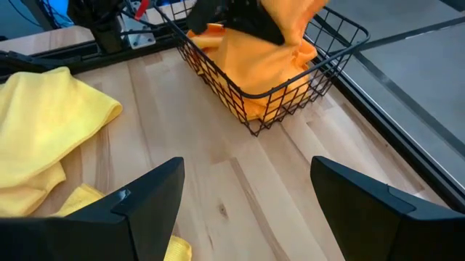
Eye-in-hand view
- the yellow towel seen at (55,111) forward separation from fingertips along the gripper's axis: 27 centimetres
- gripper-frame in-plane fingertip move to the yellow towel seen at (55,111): left 30 centimetres / down 5 centimetres
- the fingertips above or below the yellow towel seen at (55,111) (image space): below
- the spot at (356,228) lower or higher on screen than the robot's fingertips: lower
